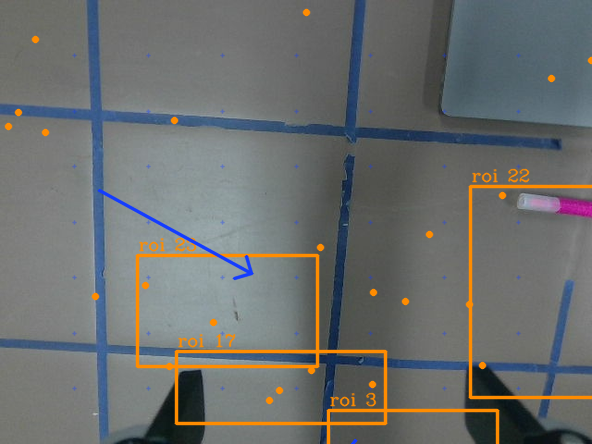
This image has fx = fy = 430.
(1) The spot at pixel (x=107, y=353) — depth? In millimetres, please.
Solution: Somewhere near 452 mm.
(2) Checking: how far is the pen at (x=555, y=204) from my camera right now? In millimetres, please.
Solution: About 416 mm from the camera.
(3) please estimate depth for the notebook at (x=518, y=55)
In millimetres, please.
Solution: Its depth is about 393 mm.
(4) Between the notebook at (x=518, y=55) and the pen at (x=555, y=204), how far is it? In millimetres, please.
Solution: approx 146 mm
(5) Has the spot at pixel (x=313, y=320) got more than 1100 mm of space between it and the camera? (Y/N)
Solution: N
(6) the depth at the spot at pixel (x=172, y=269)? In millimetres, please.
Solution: Looks like 435 mm.
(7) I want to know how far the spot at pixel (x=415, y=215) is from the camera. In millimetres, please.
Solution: Around 428 mm.
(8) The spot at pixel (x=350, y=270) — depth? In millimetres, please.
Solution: That's 439 mm.
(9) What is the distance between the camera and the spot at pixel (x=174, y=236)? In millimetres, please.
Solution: The depth is 428 mm.
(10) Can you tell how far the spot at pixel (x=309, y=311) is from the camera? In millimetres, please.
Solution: Estimated at 447 mm.
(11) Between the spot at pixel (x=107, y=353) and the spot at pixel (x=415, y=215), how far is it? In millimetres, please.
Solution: Just about 351 mm.
